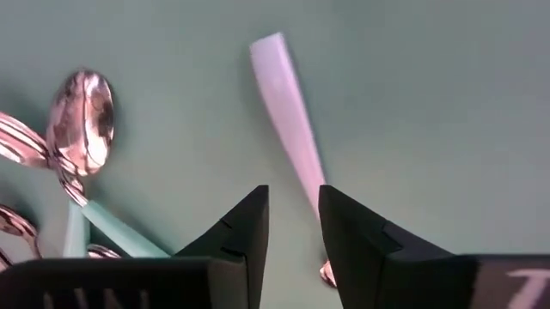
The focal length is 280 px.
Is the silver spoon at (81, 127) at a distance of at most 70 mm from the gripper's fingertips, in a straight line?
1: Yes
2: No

2: No

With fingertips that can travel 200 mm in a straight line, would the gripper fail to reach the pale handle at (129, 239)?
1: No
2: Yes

1: No

